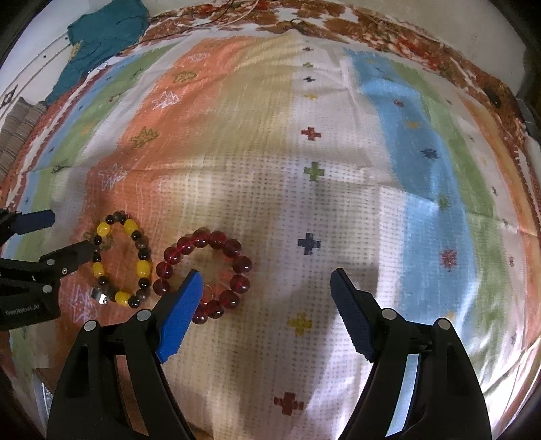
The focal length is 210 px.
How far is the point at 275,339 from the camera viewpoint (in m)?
0.121

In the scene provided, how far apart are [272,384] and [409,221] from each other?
6.52 inches

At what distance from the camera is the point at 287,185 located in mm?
160

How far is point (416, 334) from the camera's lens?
6.2 cm

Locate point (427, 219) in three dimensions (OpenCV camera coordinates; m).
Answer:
(0.145, -0.002, 0.151)

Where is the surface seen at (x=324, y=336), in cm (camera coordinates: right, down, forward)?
(3.6, 7.6, 11.9)

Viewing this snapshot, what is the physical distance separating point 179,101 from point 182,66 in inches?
4.65

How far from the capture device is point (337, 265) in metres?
0.139

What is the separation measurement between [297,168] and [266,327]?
12.0 centimetres

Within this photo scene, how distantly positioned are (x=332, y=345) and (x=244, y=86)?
288 millimetres

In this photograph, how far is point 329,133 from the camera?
0.618 ft

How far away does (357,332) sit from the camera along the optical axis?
0.075 m

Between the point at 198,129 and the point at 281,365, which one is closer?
the point at 281,365

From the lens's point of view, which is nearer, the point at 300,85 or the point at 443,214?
the point at 443,214

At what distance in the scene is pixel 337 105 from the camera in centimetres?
20.7

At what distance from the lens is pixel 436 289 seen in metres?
0.130

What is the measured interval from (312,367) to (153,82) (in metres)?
0.412

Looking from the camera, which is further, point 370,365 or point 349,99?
point 349,99

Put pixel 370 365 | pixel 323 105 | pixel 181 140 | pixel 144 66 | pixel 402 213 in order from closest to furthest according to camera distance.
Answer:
pixel 370 365 → pixel 402 213 → pixel 181 140 → pixel 323 105 → pixel 144 66

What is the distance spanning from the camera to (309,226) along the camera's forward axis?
0.151 meters

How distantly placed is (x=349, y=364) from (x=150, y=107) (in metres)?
0.350

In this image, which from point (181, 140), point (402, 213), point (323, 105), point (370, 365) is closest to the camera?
point (370, 365)

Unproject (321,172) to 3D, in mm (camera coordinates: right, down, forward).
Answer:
(41, -39, 159)
